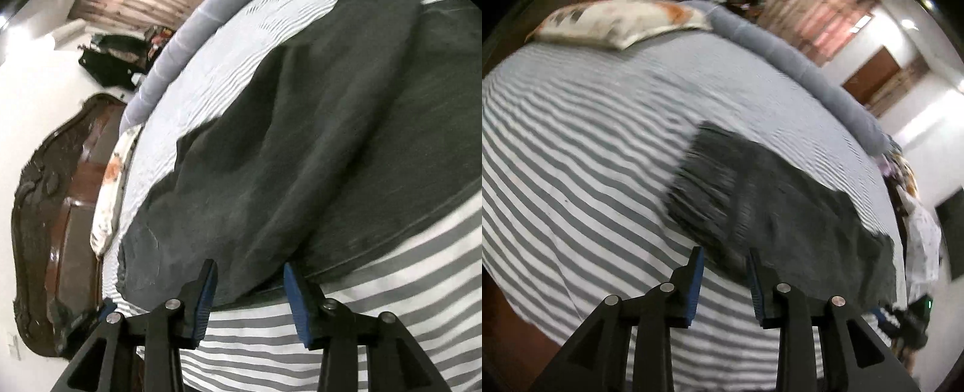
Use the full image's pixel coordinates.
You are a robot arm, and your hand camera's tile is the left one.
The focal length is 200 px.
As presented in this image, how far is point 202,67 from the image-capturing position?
497 mm

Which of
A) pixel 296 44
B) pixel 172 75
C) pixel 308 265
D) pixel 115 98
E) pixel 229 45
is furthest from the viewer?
pixel 115 98

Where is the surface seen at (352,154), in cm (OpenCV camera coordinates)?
(7.1, -2.7, 11.6)

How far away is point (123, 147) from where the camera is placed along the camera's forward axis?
35.29 inches

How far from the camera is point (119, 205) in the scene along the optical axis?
2.510 ft

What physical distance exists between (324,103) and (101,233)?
86.8cm

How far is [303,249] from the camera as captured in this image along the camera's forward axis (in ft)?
0.42

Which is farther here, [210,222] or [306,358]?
[210,222]

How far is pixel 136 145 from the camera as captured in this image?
942mm

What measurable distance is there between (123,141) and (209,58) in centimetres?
68.3

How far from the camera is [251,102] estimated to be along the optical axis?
0.18 meters

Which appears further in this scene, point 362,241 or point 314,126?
point 314,126

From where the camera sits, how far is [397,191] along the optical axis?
3.57 inches

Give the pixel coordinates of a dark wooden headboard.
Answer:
(58, 219)

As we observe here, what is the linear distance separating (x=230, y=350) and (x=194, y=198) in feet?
0.56

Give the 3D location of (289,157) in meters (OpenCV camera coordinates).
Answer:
(0.036, -0.029, 0.147)

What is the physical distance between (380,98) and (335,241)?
10.8cm

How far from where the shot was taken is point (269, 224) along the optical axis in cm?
13.7

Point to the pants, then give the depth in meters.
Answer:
(333,146), 0.121 meters
